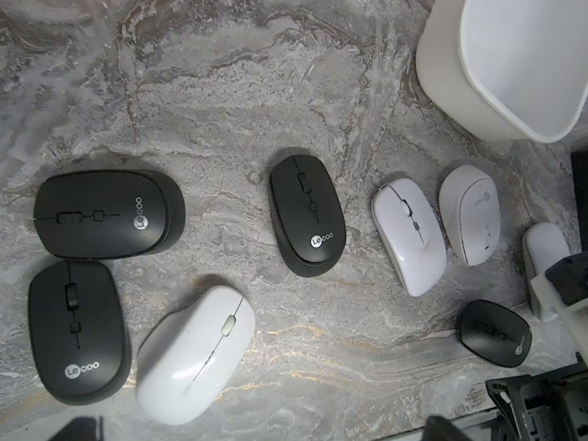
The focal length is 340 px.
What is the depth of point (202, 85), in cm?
26.9
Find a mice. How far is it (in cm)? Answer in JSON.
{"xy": [192, 352], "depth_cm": 25.3}
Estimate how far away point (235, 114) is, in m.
0.280
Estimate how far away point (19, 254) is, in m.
0.239
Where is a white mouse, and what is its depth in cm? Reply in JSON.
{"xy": [409, 231], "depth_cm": 31.6}
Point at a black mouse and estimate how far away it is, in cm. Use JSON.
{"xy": [103, 214], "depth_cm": 22.8}
